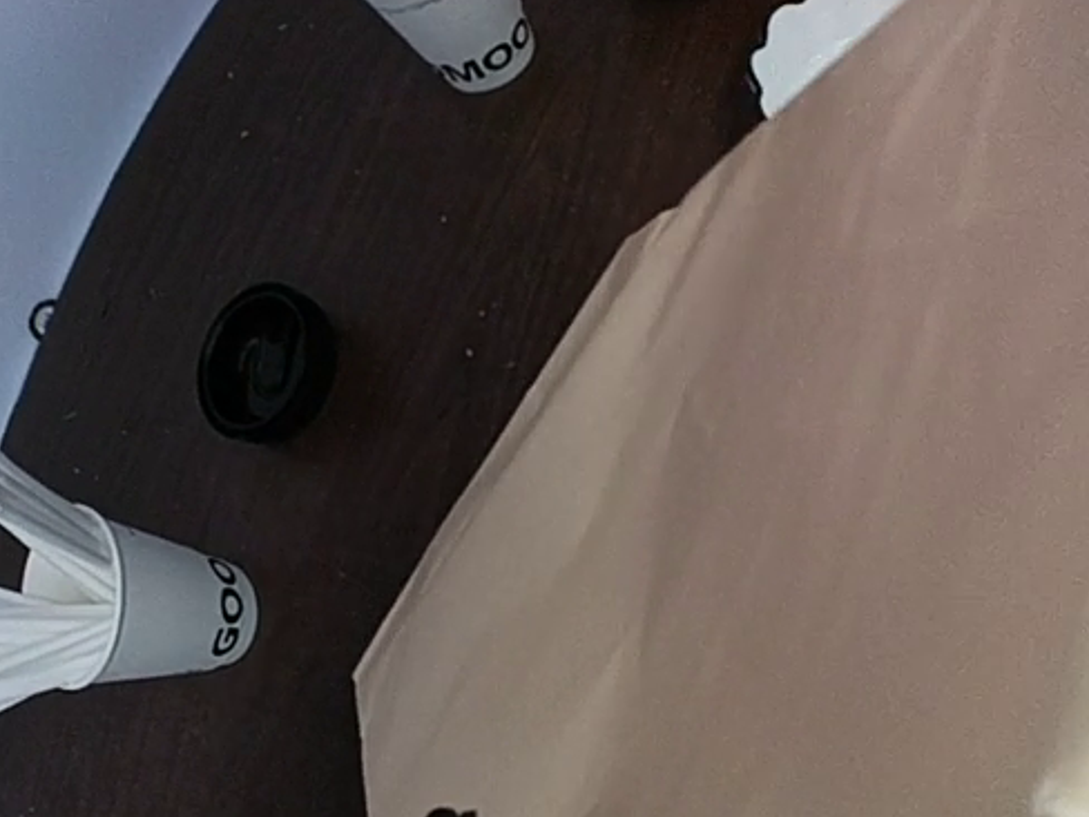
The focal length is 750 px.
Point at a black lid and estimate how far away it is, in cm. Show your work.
Pixel: (271, 353)
Opposite edges: (232, 435), (302, 295)
Span in the image = sqrt((302 - 232)**2 + (435 - 295)**2) = 157 px
Real span ~ 8.6 cm
Distance = focal length * real span / span in the image = 750 * 8.6 / 157 = 41.1 cm
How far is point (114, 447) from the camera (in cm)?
47.1
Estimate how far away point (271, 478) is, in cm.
41.0
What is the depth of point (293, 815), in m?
0.357
